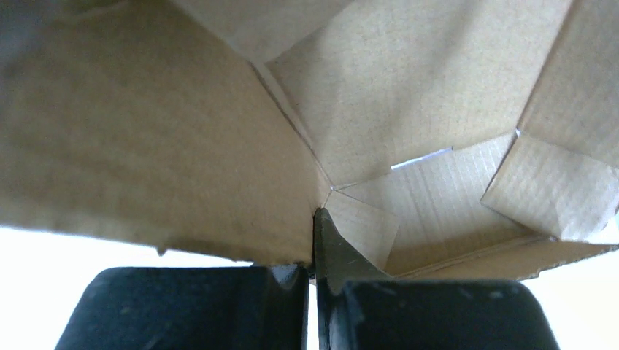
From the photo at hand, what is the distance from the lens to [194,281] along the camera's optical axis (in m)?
0.034

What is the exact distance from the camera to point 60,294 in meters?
0.177

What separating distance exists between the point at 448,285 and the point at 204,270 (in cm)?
2.6

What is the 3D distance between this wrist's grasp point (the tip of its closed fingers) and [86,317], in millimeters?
120

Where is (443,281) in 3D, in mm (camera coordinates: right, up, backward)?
(14, -11, -34)

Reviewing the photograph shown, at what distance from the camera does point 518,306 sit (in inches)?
1.25

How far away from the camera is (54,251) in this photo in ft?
0.582

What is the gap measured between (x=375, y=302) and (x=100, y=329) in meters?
0.027

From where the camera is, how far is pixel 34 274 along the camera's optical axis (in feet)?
0.583

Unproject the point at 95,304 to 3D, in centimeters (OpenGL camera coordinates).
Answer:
(-2.2, -1.3, -3.2)

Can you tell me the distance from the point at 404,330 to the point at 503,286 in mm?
12

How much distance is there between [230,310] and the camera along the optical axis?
3.2 cm

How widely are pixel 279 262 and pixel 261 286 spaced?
0.053m

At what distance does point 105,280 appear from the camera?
0.034 meters

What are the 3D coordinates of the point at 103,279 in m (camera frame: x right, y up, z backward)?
(-0.023, -0.012, -0.034)

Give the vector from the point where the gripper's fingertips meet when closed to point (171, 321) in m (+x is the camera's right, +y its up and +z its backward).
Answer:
(-0.014, 0.005, 0.118)

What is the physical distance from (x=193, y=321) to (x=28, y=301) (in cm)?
21.9

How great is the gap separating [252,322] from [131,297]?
0.51 inches

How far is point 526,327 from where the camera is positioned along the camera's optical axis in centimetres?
3.0

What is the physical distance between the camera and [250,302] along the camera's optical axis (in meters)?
0.032

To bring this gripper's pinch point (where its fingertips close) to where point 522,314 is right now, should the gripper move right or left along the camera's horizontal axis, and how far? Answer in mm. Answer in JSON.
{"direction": "right", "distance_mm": 21}
